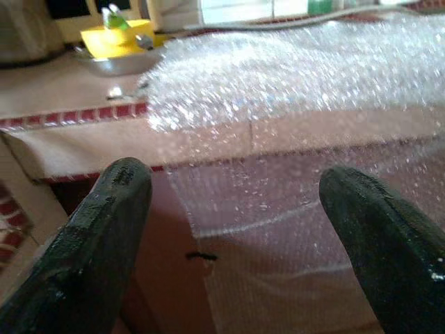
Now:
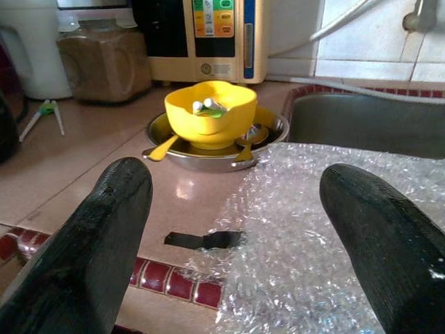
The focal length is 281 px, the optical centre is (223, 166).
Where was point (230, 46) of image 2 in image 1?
[125, 0]
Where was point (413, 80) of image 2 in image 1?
[275, 15]
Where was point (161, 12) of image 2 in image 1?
out of view
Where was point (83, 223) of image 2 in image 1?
on the gripper
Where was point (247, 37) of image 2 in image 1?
out of view
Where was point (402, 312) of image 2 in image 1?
on the gripper
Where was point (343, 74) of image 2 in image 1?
[225, 18]
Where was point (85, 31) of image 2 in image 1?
out of view
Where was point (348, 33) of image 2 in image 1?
out of view
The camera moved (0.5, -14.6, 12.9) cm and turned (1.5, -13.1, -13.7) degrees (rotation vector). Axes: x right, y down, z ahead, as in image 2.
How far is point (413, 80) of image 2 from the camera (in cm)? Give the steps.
In image 1: (275, 15)
Lens distortion: small
Without the rotation = (275, 15) rotated by (-1.5, 13.1, 13.7) degrees = (381, 37)
Shift in y = 37 − 80 = -43 px
Pixels from centre = 37 − 166 = -129 px
Depth = (focal length × move down − pixels from centre × move ahead) ÷ shift = (281 × (-14.6) − (-129) × 12.9) ÷ (-43) = (-4102.6 − (-1664.1)) ÷ (-43) = -2438.5 ÷ (-43) = 56.7 cm
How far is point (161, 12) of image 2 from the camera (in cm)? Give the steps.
In image 1: out of view, so can't triangulate
Depth by eye ≈ 47.5 cm
